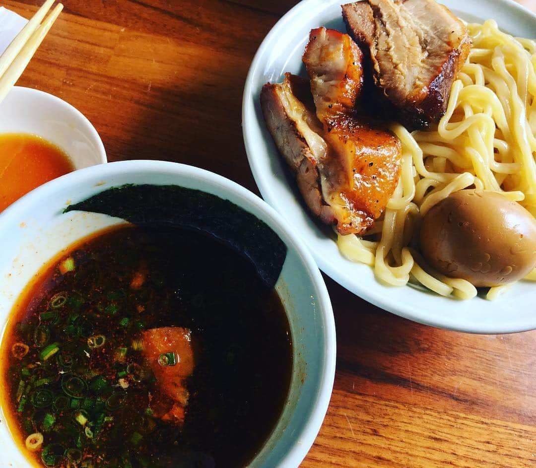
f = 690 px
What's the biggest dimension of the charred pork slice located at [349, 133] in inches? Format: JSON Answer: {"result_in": 4.1}
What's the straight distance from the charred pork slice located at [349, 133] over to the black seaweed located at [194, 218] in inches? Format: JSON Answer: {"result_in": 3.8}
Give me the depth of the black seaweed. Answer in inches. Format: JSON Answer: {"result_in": 12.0}
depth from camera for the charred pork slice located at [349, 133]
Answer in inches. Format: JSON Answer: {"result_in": 13.8}
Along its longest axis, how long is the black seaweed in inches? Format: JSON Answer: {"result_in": 3.8}
